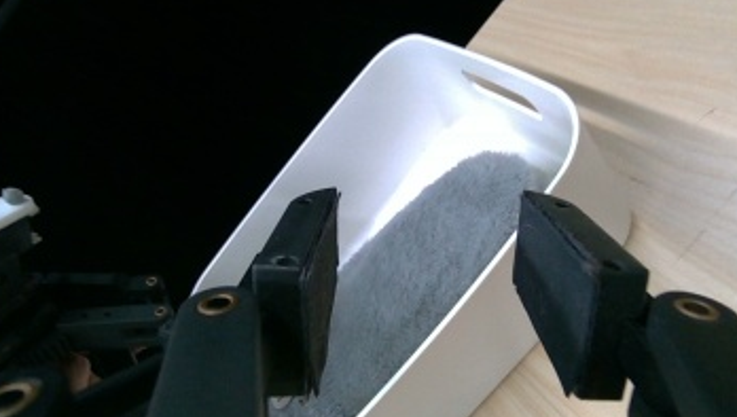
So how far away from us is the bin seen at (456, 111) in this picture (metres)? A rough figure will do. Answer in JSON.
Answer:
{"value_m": 0.36}
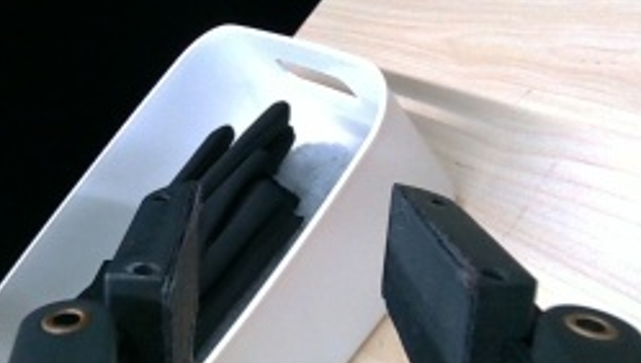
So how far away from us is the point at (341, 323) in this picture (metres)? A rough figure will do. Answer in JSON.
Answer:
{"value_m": 0.26}
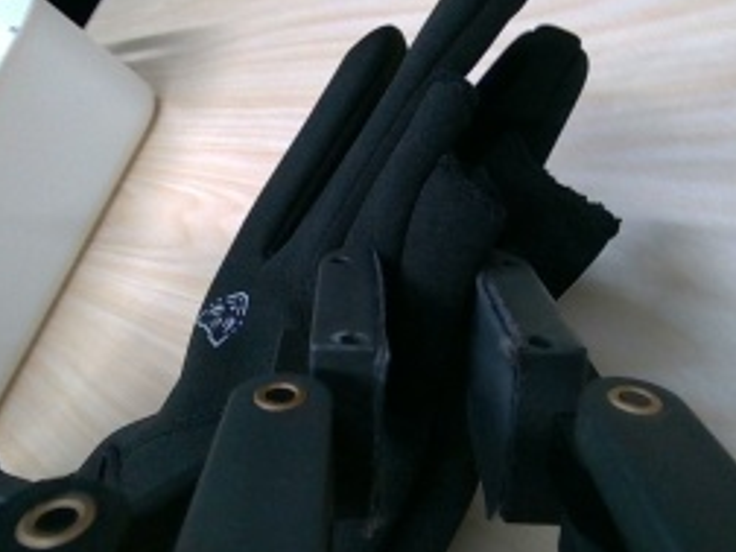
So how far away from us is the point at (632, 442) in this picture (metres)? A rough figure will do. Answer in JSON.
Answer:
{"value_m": 0.06}
